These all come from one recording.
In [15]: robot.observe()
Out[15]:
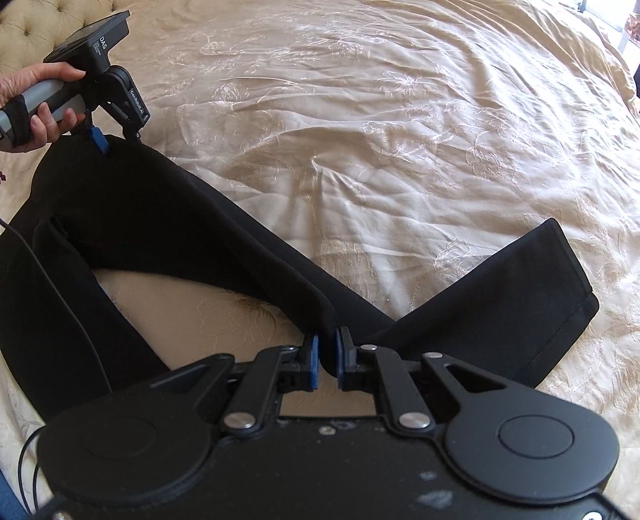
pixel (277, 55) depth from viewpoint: 0.36 m
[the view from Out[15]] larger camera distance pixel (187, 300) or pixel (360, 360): pixel (187, 300)
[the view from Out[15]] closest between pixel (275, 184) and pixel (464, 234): pixel (464, 234)
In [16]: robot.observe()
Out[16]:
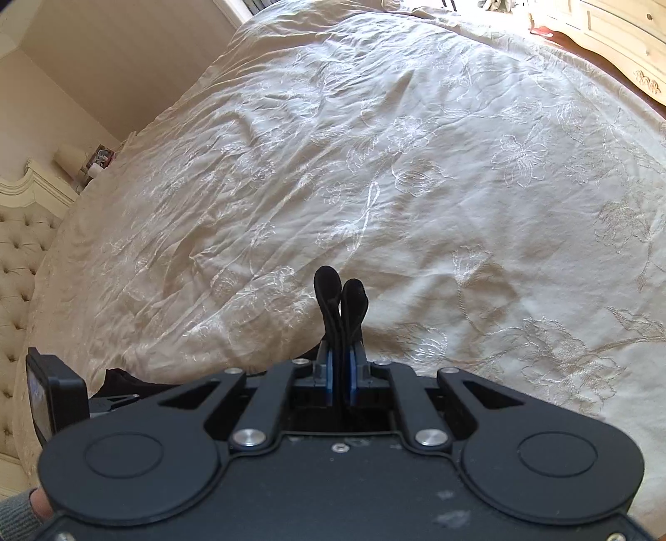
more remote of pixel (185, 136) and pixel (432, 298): pixel (185, 136)
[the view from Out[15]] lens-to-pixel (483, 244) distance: 0.21 m
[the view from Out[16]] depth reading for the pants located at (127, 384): 0.38 m
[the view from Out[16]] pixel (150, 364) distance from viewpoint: 0.41 m
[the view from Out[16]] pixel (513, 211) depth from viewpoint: 0.26 m
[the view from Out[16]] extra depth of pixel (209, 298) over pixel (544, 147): 0.15 m
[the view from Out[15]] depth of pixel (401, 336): 0.15 m
